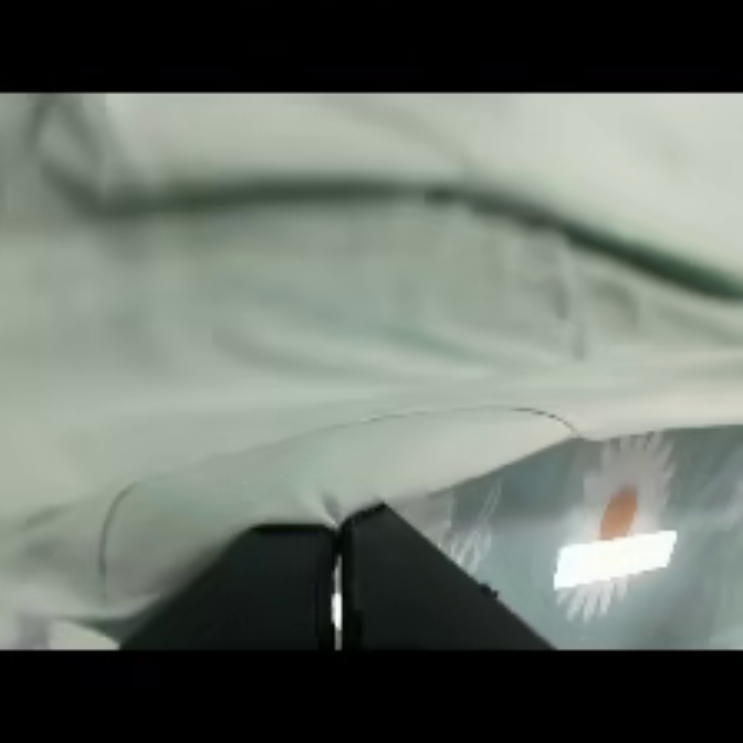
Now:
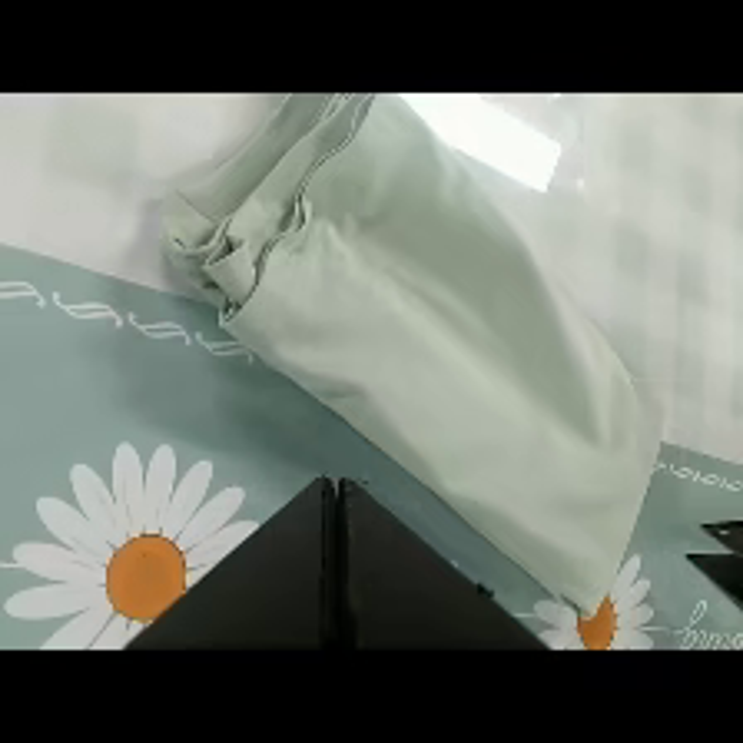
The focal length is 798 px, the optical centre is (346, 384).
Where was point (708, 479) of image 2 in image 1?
out of view
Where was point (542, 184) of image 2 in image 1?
out of view
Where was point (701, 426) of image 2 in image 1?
out of view
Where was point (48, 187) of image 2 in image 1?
out of view
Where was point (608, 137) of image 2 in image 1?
out of view
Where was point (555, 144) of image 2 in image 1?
out of view
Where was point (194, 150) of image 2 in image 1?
out of view
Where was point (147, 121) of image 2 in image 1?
out of view
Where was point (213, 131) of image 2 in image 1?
out of view
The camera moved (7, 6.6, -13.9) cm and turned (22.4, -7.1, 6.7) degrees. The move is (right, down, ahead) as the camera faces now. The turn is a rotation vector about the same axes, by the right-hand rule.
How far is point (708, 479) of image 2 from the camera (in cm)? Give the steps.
Match in image 1: out of view, so can't triangulate
Depth ≈ 61.7 cm
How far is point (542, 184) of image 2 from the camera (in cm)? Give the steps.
Match in image 1: out of view, so can't triangulate
Depth ≈ 54.3 cm
